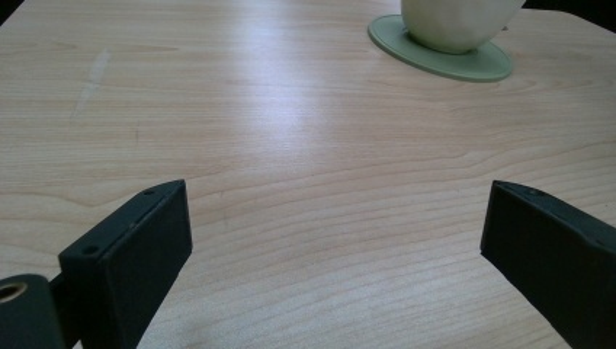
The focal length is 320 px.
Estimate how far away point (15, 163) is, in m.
0.153
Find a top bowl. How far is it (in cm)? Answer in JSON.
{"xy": [452, 25], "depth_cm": 29.2}
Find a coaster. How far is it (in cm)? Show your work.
Pixel: (481, 66)
Edge pixels: (367, 29), (509, 72)
Size in the image = √((509 - 367)² + (72 - 29)²) = 148 px
Actual size ≈ 15.1 cm
Depth = focal length × actual size / size in the image = 320 × 15.1 / 148 = 32.6 cm
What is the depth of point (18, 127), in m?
0.169
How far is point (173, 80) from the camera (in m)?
0.223
